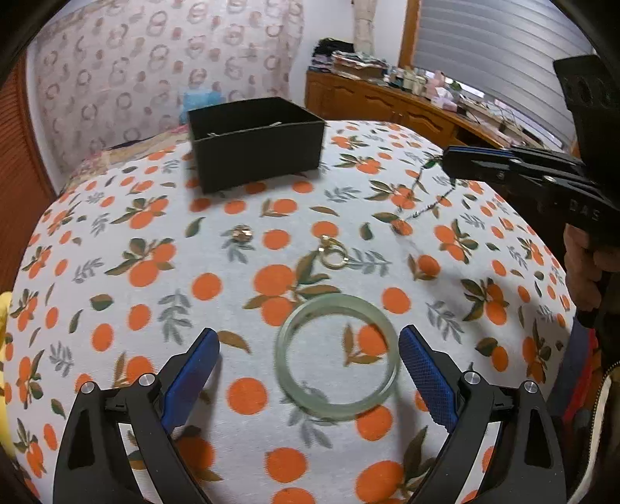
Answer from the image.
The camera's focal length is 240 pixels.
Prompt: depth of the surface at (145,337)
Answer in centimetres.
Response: Close to 11.7 cm.

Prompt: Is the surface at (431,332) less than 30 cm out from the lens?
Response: yes

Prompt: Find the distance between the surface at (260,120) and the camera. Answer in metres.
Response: 0.280 m or so.

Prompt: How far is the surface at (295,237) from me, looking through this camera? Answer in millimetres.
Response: Approximately 180 mm.

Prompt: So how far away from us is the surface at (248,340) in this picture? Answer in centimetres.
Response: That's 12.7 cm.

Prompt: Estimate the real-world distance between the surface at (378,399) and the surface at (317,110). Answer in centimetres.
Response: Looks like 231.7 cm.

